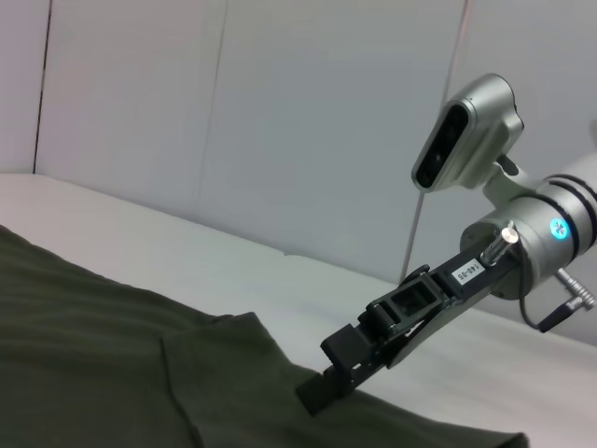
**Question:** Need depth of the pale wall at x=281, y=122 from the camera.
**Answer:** 92.6 cm

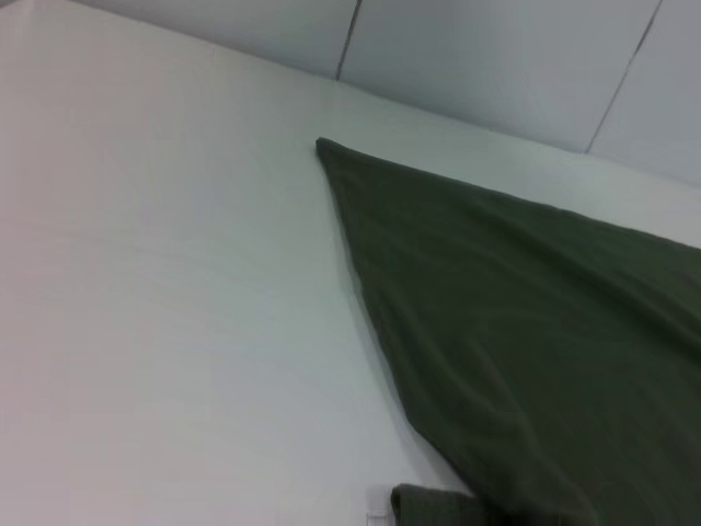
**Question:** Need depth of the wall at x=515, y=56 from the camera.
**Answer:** 92.8 cm

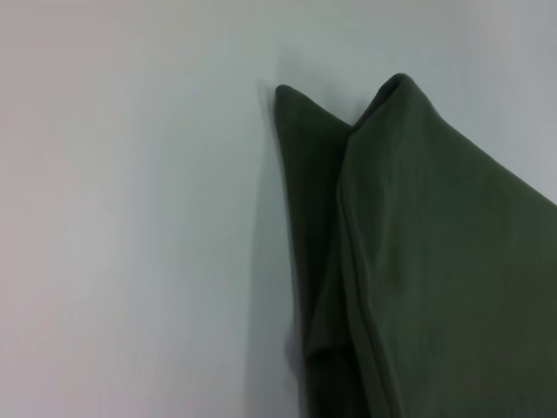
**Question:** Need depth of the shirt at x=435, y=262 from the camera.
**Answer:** 27.2 cm

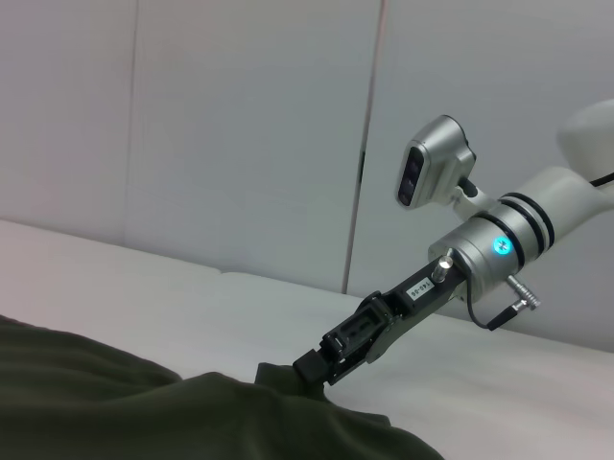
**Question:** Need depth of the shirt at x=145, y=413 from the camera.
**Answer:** 40.3 cm

